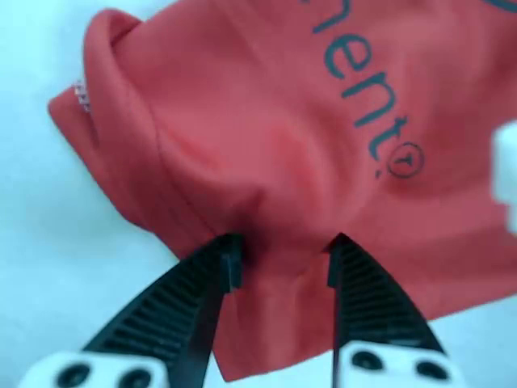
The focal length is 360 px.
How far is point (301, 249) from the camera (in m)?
0.129
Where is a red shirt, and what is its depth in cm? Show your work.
Location: (267, 121)
Edges: (103, 190), (491, 190)
Apparent size = 491 - 103 = 388 px
Real size ≈ 13.7 cm
Depth = focal length * real size / apparent size = 360 * 13.7 / 388 = 12.7 cm
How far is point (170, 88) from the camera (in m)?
0.113
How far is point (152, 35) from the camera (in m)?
0.108
